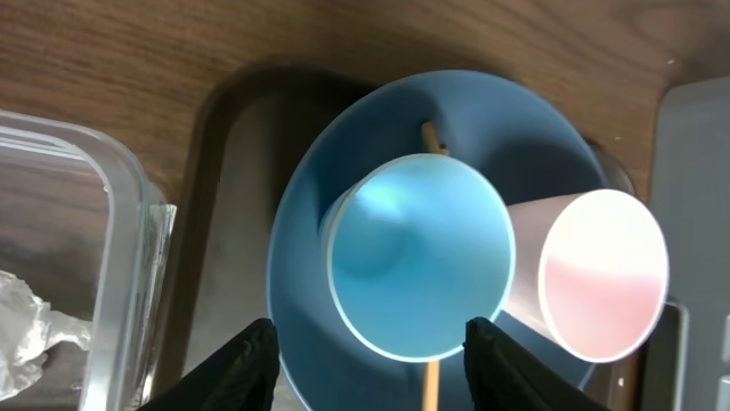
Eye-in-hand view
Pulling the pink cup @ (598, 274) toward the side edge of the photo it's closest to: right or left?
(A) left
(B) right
B
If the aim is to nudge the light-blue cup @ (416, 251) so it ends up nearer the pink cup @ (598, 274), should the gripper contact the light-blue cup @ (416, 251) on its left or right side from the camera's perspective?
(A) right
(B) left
B
